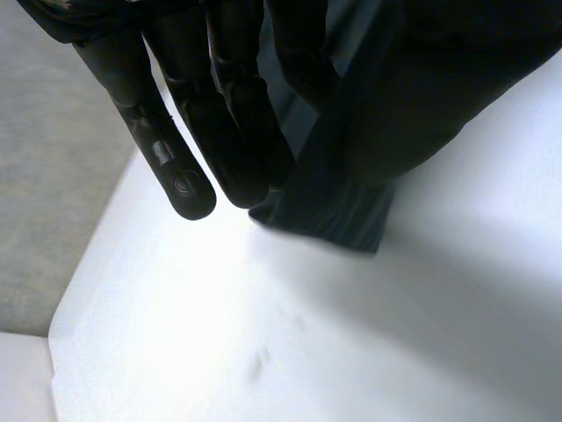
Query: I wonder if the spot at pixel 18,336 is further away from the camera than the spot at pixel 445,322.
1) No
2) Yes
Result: 2
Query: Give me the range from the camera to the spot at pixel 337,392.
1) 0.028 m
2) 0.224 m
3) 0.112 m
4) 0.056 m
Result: 2
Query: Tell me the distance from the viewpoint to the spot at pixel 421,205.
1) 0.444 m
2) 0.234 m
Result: 2
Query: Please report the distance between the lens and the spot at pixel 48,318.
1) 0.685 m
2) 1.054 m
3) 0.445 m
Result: 1
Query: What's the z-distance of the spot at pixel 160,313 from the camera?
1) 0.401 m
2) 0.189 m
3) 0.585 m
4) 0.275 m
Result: 1
